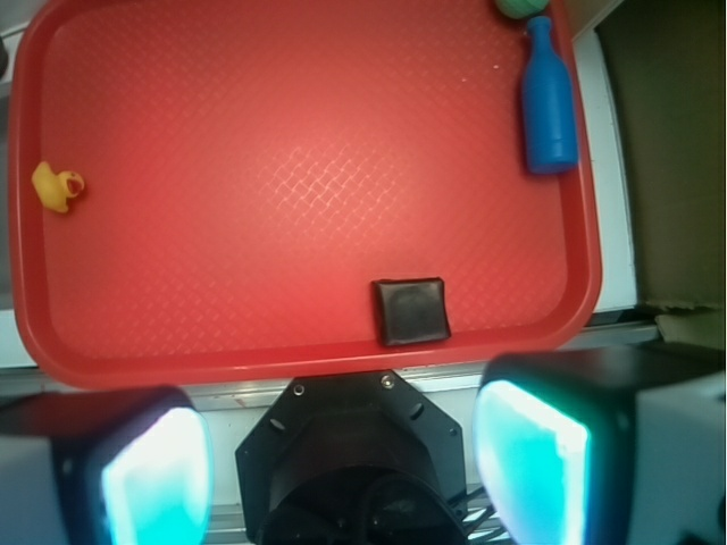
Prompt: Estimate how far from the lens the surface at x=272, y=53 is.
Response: 26.6 cm

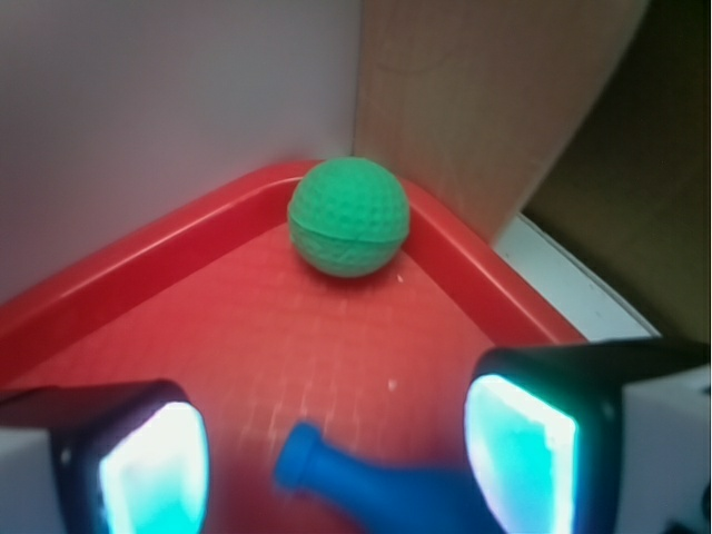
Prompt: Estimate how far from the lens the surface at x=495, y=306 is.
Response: 12.0 cm

